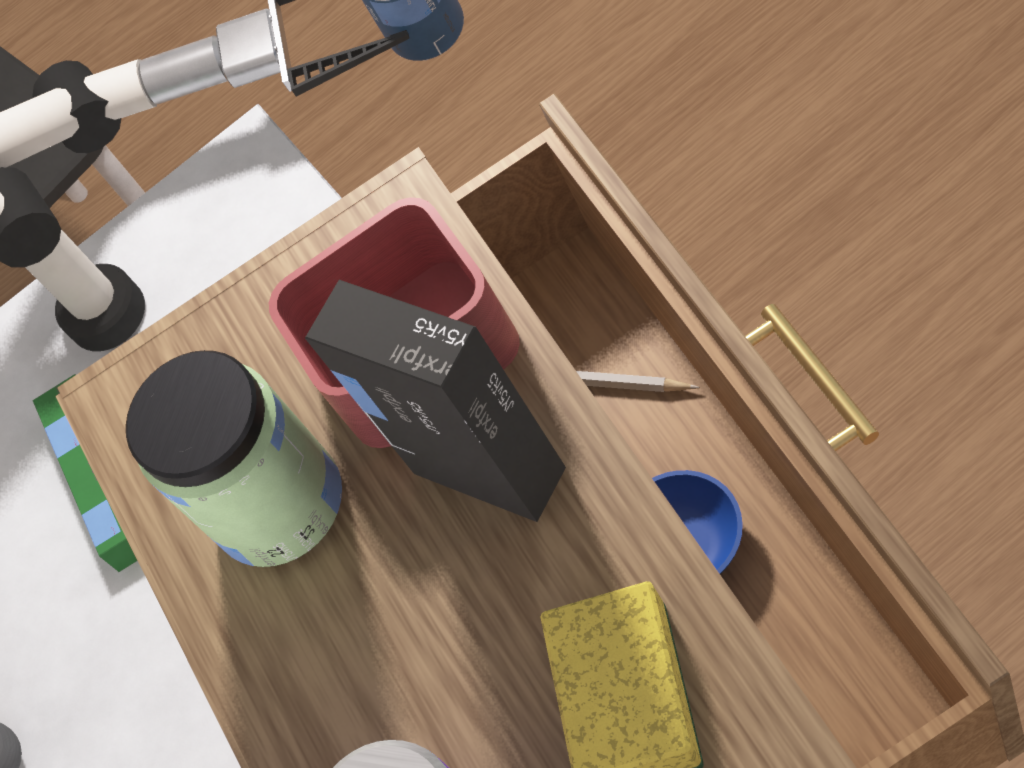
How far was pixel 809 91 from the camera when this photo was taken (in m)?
2.667

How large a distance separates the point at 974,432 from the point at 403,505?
140.2 centimetres

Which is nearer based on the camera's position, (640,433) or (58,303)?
(640,433)

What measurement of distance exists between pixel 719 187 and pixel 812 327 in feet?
0.846

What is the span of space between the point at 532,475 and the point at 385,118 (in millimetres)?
1866

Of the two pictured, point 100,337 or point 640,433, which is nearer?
point 640,433

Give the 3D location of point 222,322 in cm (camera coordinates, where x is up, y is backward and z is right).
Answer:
(3.8, -121.0, -17.8)

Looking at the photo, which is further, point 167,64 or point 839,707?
point 167,64

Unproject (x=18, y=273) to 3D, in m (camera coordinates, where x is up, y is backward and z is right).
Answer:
(0.165, -2.933, -0.736)

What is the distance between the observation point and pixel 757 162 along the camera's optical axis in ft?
8.658

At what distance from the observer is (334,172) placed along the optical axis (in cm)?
284.4

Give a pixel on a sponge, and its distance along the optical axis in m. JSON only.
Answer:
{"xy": [620, 682], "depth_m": 0.990}

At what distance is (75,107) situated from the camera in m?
1.754

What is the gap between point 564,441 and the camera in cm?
110.1

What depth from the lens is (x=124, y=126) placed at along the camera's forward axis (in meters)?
3.006

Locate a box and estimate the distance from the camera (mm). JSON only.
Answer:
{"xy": [437, 398], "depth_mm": 962}

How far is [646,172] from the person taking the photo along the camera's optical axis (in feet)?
8.807

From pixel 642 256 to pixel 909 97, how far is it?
1.530 meters

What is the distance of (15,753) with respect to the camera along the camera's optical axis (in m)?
1.593
